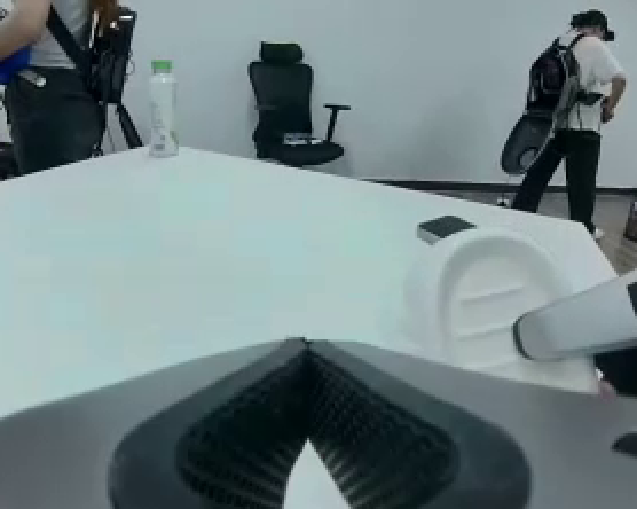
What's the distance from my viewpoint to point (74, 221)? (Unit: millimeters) 350 mm
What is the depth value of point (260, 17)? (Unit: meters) 2.190 m
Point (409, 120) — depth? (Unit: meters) 2.693 m
